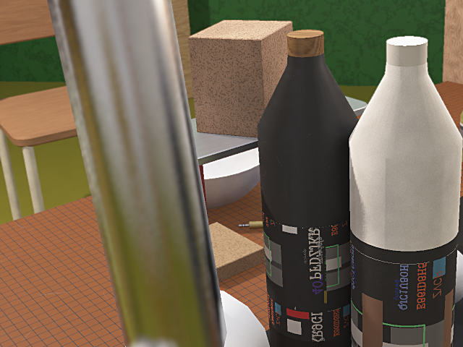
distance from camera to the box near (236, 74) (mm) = 673
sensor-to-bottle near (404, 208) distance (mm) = 569
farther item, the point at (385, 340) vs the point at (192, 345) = point at (385, 340)
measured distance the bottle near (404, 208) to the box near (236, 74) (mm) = 202
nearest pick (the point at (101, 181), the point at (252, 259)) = point at (101, 181)
